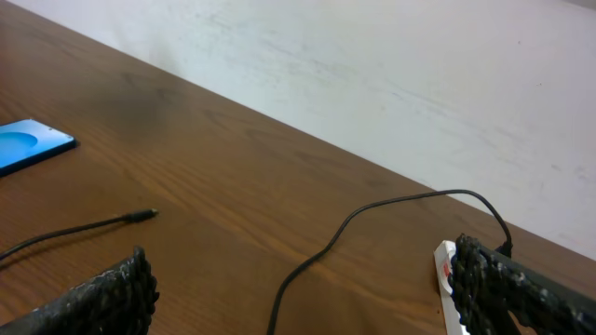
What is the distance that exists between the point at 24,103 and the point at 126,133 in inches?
5.54

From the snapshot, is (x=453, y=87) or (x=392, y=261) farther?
(x=453, y=87)

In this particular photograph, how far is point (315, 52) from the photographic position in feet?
1.867

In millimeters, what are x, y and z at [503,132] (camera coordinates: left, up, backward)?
(-364, 59, -524)

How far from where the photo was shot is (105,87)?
530 millimetres

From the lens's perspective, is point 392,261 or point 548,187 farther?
point 548,187

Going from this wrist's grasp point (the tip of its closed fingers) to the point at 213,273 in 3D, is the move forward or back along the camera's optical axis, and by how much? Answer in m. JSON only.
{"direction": "forward", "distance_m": 0.188}

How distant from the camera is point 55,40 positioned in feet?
2.092

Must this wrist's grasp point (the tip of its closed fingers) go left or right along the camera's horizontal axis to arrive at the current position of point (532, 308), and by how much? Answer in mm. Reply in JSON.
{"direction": "right", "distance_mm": 50}

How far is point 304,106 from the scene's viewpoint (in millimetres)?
615

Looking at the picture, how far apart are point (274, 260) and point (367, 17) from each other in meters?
0.437

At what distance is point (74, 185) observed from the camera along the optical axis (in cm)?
31.9

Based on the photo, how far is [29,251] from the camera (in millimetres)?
246

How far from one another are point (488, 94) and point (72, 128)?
64.0 centimetres

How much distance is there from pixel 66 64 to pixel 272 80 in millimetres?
384

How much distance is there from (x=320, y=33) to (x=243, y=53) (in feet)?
0.535

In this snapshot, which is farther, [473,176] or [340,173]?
[473,176]

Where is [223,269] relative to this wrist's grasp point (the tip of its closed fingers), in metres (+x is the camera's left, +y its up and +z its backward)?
(0.069, -0.064, -0.195)

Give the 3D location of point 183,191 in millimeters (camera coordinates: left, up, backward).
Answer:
(135, -30, -365)

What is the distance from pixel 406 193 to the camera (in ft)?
1.788

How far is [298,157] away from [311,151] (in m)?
0.047

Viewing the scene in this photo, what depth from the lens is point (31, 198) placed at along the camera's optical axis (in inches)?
11.39

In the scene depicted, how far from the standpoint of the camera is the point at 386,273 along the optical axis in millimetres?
354

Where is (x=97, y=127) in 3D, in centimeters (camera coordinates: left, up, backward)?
(27.9, 5.5, -42.2)

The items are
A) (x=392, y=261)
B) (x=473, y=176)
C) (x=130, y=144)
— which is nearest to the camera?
(x=392, y=261)

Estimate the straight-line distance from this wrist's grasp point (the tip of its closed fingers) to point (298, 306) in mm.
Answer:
209

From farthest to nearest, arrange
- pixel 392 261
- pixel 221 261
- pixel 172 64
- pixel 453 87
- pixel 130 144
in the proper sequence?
pixel 172 64 → pixel 453 87 → pixel 130 144 → pixel 392 261 → pixel 221 261
